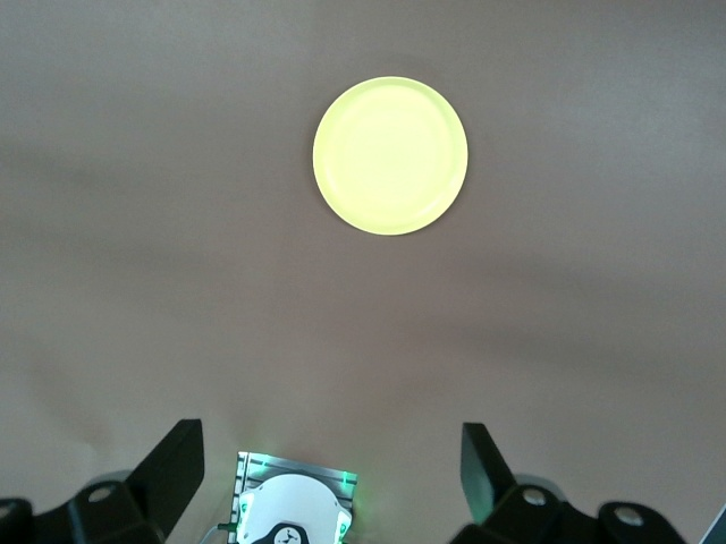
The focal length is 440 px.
i need the depth for point x=347, y=100
Measure in cm. Digits only.
51.8
Estimate how far the yellow plate near x=390, y=155 lies from point x=132, y=195 in the physical scene. Measure in cm. Digits only.
34.1
What depth does the camera see the yellow plate near x=390, y=155 at (cm)? Digits only.
53.9
What's the distance between point x=345, y=227 and point x=457, y=181 (cm)? Digits only.
15.3
